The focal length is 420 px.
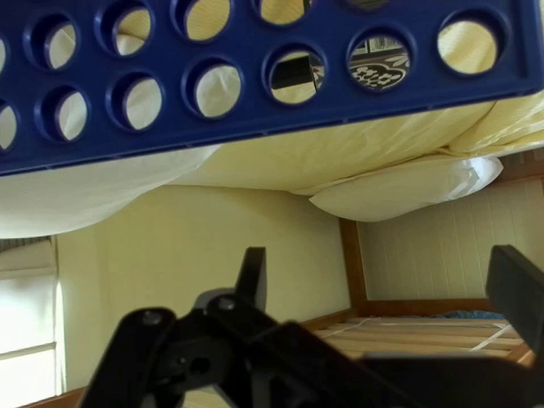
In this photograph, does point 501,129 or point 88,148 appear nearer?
point 88,148

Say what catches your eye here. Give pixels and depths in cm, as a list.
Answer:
- blue gameboard (245, 46): 17.5 cm

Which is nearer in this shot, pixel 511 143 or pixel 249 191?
pixel 511 143

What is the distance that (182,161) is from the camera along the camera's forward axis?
582 millimetres

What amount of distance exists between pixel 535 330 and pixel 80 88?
7.90 inches

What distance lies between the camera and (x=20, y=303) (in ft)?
3.927

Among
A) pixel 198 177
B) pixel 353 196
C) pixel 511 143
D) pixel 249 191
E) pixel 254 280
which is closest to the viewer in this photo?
pixel 254 280

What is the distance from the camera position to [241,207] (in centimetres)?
174.2

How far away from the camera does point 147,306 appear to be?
142.6 cm

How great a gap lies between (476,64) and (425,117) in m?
0.340

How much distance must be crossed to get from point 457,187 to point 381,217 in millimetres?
356

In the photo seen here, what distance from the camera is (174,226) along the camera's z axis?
1536mm

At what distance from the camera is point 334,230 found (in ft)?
6.932

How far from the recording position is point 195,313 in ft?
0.395

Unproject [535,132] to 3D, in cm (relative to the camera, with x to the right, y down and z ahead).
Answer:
(72.9, -19.9, 110.0)

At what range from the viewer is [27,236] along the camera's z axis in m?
0.700

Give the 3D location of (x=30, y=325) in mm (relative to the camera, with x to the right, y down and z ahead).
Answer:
(-667, 338, 1204)

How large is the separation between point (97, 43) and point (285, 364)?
166mm
